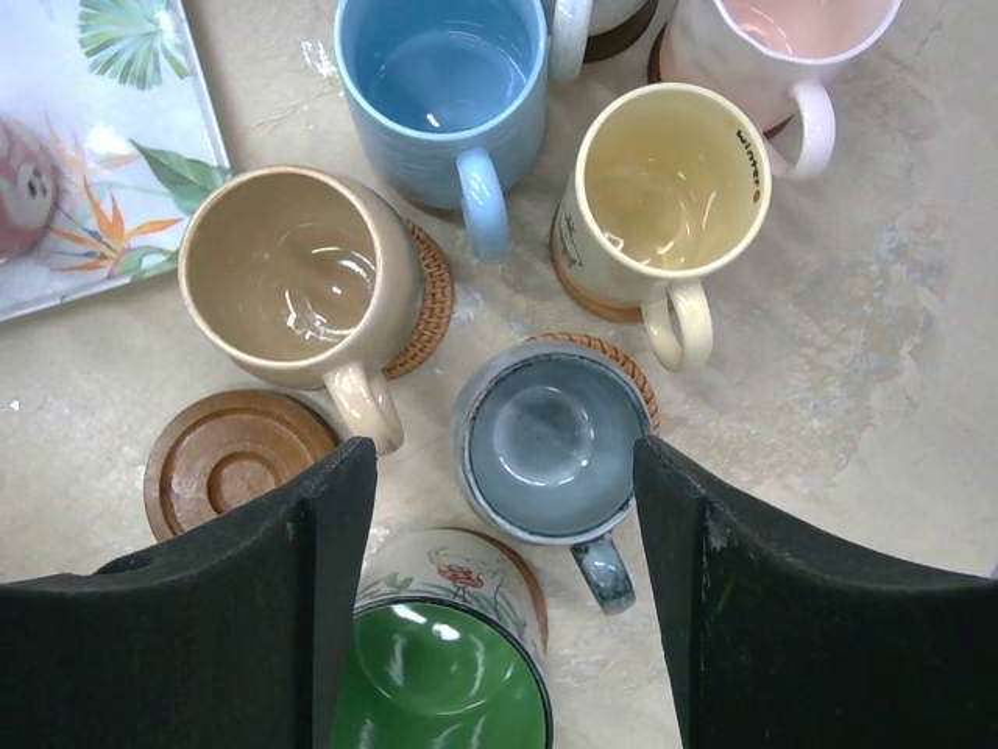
In a selfie-style mirrored version of this photo, is the tan cup at [303, 280] on the left side? Answer: no
Suppose a fan blew on the tan cup at [303, 280] from the side that faces away from the centre of the picture. Which way would it get pushed, left or right? Answer: right
Does a band rising from the image's bottom edge touch the tan cup at [303, 280] before it touches the grey-blue cup at [549, 422]? Answer: no
